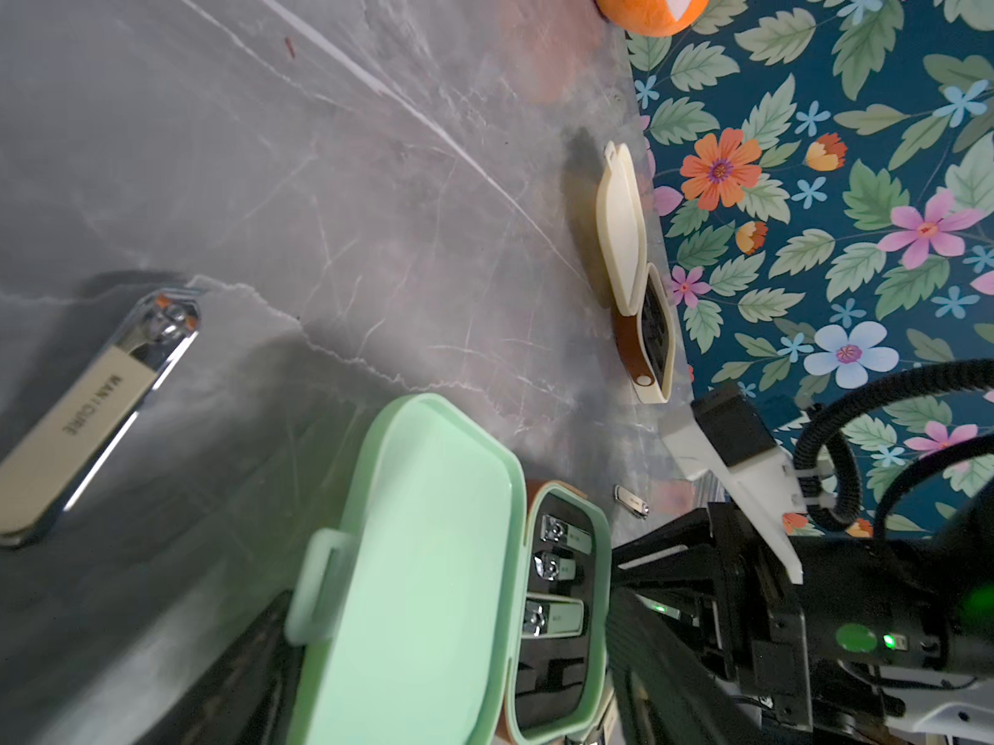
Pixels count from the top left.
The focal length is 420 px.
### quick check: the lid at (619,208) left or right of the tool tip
right

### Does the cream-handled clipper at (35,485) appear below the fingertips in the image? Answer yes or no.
no

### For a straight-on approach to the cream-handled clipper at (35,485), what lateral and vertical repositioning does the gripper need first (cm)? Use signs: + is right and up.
-8.5, 3.3

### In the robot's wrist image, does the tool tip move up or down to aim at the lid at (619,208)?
up

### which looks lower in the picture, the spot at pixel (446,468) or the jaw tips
the jaw tips

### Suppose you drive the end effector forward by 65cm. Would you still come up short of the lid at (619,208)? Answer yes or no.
no

